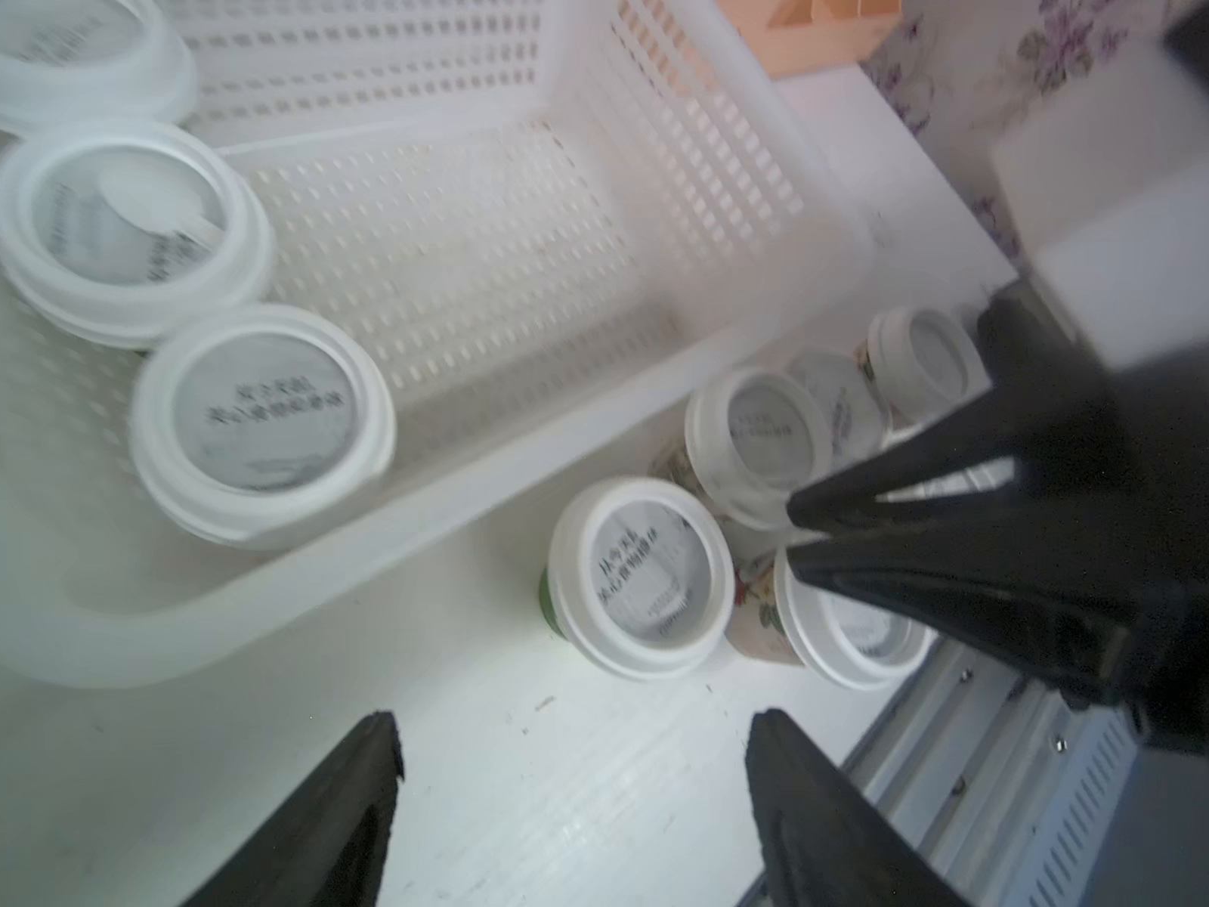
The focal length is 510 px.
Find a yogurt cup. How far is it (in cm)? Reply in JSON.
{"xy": [635, 590], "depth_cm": 19.4}
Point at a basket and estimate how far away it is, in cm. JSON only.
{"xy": [559, 209], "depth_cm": 33.1}
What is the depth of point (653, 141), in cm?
31.7
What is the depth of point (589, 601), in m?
0.176
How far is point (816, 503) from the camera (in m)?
0.174
